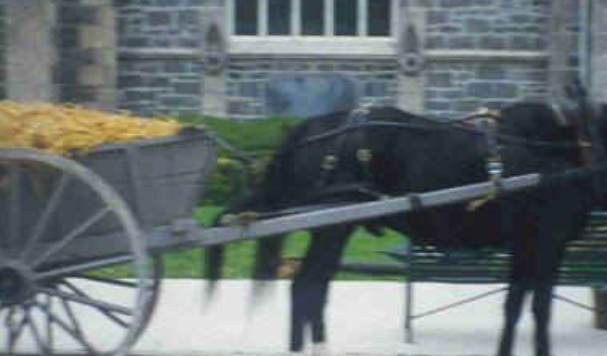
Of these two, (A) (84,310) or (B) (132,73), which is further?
(B) (132,73)

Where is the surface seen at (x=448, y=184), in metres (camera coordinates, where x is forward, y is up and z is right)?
(5.54, -0.04, 0.86)

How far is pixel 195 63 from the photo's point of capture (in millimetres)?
16140

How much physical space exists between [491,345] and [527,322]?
0.89 m

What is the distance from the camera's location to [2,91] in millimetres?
15300

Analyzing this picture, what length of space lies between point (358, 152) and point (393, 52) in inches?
431

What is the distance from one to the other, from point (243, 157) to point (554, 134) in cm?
188

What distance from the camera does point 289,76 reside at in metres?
16.2

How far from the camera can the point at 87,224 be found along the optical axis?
16.2 ft

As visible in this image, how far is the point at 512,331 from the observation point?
18.6 ft

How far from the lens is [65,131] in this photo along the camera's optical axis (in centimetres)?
502

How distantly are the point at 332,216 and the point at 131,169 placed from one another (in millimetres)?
1158

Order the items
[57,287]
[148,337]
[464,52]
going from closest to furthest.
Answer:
[57,287] → [148,337] → [464,52]

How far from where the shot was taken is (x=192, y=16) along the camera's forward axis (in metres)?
16.1

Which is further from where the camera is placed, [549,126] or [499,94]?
[499,94]

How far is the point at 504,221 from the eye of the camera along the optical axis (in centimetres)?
554

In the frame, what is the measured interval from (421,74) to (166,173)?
1143 centimetres

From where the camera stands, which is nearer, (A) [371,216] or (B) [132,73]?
(A) [371,216]

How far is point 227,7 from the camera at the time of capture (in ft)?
53.3

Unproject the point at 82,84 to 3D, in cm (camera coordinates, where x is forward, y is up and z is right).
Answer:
(1521, 154, -363)

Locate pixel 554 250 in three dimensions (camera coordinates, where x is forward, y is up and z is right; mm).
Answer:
(5428, -419, 1454)

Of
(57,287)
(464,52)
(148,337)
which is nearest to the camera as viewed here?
(57,287)

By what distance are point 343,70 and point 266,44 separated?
1.42 metres
